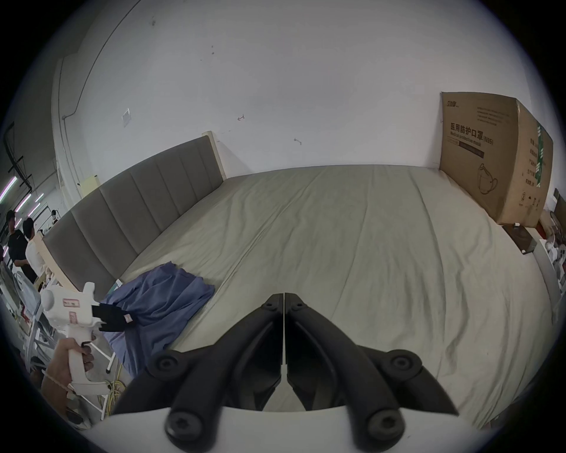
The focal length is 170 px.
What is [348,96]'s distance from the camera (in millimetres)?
679

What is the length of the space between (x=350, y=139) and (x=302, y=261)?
0.807 meters

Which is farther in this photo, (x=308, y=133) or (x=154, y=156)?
(x=308, y=133)

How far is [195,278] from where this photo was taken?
368mm

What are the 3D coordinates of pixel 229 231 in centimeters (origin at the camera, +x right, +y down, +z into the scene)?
(-18.0, 1.7, 54.7)

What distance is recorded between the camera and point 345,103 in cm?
70.9

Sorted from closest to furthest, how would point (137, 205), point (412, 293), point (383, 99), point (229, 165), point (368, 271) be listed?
point (412, 293) → point (368, 271) → point (137, 205) → point (383, 99) → point (229, 165)

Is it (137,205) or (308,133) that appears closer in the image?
(137,205)

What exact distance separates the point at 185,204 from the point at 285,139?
0.700 meters

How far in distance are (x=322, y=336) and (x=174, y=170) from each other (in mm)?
969

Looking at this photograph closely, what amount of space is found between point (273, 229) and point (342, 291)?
280 mm

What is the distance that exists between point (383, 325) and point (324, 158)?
932 mm

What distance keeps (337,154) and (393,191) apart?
1.518ft

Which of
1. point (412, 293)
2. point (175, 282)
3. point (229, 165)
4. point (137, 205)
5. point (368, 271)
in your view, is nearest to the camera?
point (412, 293)

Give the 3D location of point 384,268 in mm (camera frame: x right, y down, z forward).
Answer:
(219, 90, 310)

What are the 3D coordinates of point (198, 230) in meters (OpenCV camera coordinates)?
(-0.332, 0.014, 0.605)

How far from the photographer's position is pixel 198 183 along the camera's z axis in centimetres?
91.3

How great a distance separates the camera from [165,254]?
0.515 m

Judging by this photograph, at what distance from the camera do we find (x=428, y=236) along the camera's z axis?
1.115ft

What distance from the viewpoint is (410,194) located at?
522 mm

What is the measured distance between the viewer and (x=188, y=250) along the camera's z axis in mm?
510

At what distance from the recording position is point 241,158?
1.079m

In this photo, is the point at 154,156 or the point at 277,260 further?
the point at 154,156
